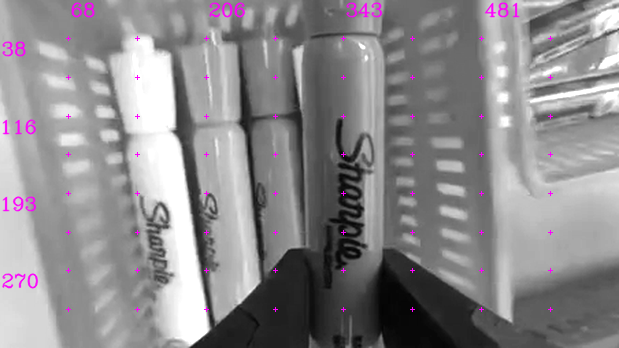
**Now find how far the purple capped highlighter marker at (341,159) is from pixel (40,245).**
2.7 inches.

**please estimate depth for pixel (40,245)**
3.8 inches.

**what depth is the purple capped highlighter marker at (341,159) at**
3.4 inches.

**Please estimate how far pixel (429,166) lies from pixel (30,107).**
4.2 inches.

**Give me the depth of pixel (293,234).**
5.7 inches.

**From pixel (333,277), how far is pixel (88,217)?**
2.6 inches.

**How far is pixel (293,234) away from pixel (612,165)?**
3.8 inches.

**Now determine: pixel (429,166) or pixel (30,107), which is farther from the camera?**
Pixel (429,166).

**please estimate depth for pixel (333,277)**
3.5 inches.

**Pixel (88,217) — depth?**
4.4 inches.

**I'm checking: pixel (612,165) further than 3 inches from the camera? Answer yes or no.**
Yes.

